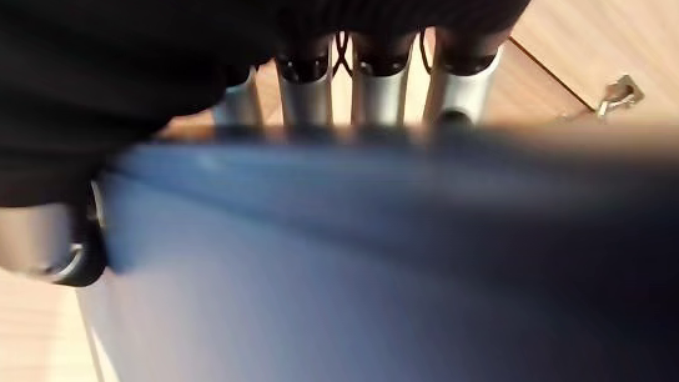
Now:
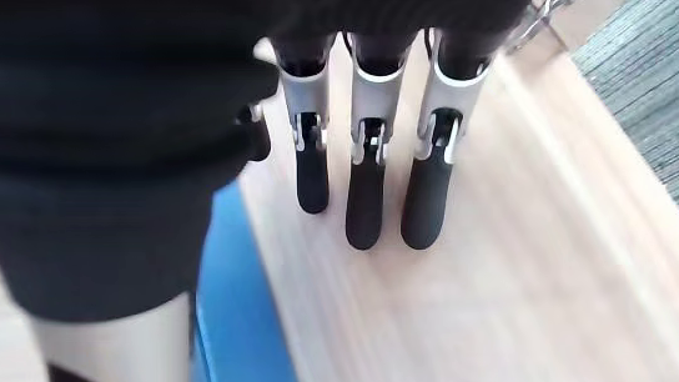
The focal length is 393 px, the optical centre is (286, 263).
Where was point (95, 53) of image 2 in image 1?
on the gripper
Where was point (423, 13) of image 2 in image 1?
on the gripper
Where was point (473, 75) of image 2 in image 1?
on the gripper
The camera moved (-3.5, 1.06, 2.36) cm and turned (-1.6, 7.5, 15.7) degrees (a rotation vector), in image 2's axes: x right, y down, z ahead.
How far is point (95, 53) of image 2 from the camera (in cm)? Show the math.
Same point in image 1: it moves with the camera, so can't triangulate
Depth by eye ~ 4.5 cm
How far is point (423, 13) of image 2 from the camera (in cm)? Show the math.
Same point in image 1: it moves with the camera, so can't triangulate
Depth by eye ~ 7.0 cm
